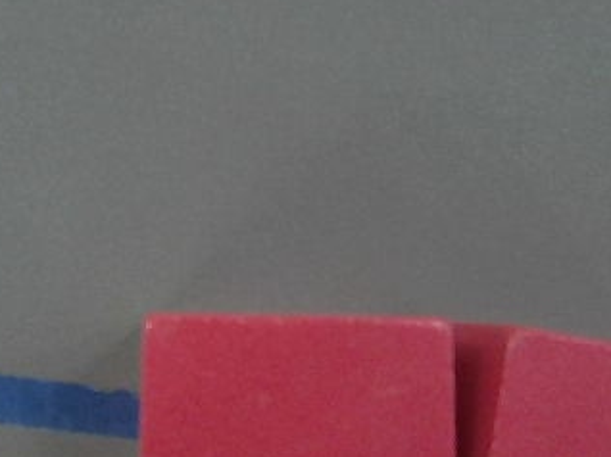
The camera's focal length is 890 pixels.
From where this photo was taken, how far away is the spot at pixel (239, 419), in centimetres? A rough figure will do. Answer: I'd say 14 centimetres.
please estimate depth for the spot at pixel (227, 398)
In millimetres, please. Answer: Its depth is about 141 millimetres.
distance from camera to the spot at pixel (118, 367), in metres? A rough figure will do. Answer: 0.18 metres.
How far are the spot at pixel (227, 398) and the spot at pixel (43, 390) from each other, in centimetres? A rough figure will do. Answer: Around 6 centimetres, point to point.
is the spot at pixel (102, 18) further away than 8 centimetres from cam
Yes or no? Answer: Yes
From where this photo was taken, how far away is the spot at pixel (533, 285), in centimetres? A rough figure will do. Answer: Somewhere near 20 centimetres.
